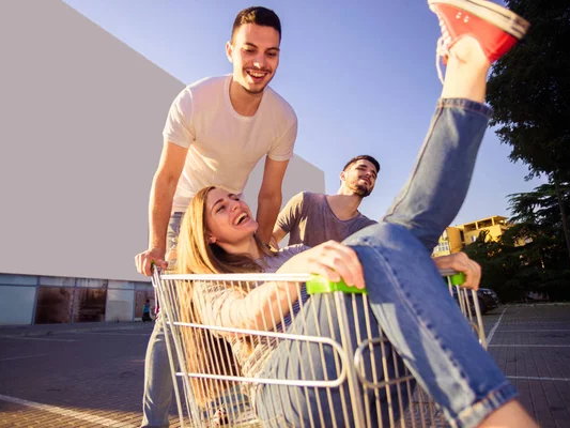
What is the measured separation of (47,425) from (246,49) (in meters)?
3.31

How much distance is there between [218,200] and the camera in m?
2.01

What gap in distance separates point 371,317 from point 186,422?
9.23 feet

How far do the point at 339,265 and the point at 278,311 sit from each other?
299 mm

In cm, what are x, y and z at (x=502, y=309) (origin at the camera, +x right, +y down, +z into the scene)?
(1013, 447, 1808)

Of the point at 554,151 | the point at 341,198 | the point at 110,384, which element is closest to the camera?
the point at 341,198

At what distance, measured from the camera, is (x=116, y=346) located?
9103 mm

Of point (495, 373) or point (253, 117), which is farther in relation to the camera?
point (253, 117)

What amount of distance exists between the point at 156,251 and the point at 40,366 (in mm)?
5719

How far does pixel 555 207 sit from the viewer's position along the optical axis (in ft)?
84.2

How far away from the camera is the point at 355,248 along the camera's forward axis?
3.49 ft

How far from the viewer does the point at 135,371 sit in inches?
222

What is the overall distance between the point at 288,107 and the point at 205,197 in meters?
1.25

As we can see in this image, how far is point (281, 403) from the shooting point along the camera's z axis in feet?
3.79

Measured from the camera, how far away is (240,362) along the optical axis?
1.41 meters

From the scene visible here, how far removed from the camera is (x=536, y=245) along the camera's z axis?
83.3ft

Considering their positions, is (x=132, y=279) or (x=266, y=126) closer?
(x=266, y=126)

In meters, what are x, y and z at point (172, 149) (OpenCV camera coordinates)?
(-0.74, -0.42, 2.54)

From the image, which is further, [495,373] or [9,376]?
[9,376]

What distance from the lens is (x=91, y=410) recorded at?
11.8 feet

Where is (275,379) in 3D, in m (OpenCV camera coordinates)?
(-0.03, 0.50, 1.17)

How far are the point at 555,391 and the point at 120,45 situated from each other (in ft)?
77.5

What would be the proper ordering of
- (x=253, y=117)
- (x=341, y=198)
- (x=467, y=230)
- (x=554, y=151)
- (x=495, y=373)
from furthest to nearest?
(x=467, y=230) → (x=554, y=151) → (x=341, y=198) → (x=253, y=117) → (x=495, y=373)
